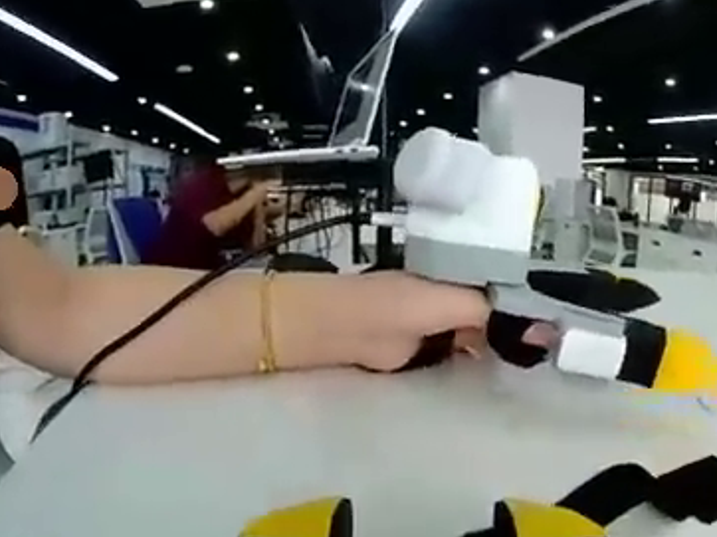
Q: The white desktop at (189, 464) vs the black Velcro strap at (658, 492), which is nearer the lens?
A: The black Velcro strap is nearer the lens.
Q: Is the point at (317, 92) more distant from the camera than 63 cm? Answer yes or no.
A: yes
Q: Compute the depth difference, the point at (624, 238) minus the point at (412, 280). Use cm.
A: Approximately 259.1 cm.
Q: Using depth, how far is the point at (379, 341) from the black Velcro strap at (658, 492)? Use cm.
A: Roughly 16.2 cm.
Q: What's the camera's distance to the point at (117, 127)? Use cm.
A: Roughly 524.7 cm.
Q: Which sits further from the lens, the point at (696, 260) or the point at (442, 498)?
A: That would be the point at (696, 260).
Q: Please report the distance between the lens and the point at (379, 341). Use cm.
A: Looks like 23.1 cm.
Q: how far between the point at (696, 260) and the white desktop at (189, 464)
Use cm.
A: 287.5 cm or so.
